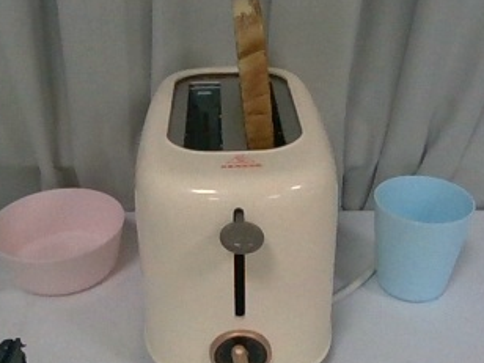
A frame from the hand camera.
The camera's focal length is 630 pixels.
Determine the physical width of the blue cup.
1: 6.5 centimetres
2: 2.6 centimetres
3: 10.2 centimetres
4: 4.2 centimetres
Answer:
1: 6.5 centimetres
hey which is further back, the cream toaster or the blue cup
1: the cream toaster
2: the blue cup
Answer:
2: the blue cup
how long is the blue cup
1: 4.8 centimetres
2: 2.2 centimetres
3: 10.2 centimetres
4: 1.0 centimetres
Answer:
3: 10.2 centimetres
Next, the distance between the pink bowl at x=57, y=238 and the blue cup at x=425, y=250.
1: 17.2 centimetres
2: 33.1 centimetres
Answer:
2: 33.1 centimetres
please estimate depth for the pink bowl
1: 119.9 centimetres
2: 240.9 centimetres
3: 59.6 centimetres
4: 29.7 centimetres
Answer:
3: 59.6 centimetres
